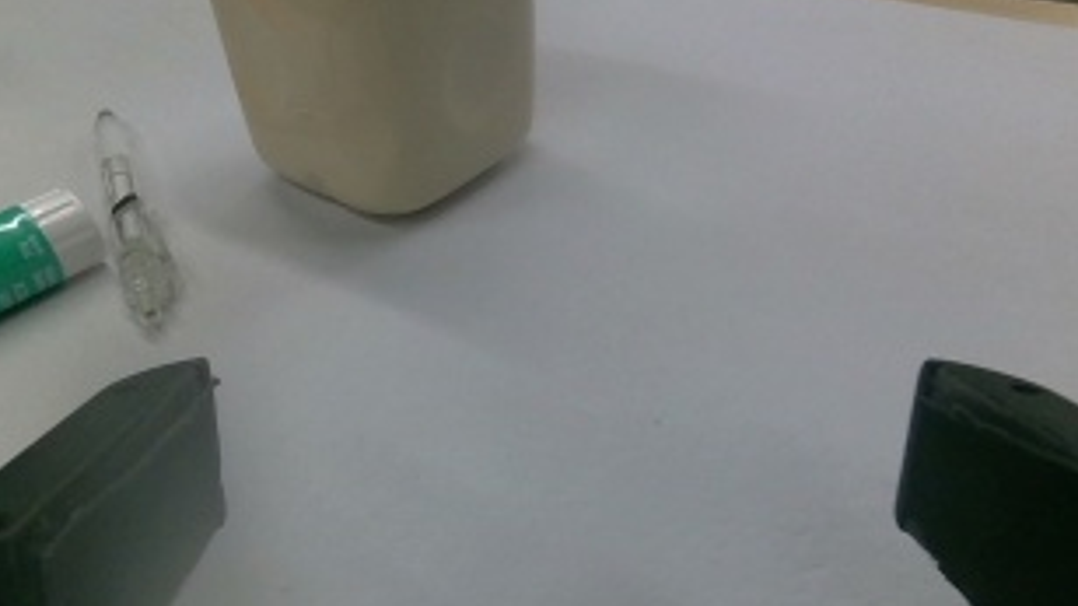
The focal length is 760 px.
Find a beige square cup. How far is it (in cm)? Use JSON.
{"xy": [369, 50], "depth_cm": 20.1}
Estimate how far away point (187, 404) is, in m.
0.079
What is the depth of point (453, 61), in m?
0.217
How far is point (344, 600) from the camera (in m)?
0.147
